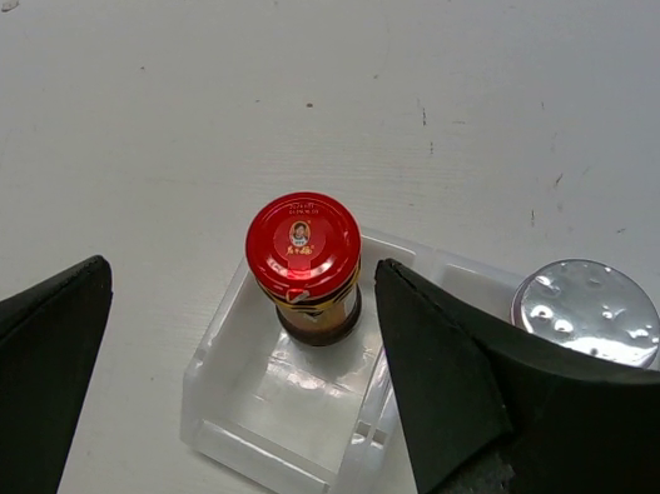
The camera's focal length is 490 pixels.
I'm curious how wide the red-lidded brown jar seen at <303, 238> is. My estimate is 6.1cm.
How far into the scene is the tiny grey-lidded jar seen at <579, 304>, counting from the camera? I'd estimate 22.2cm.
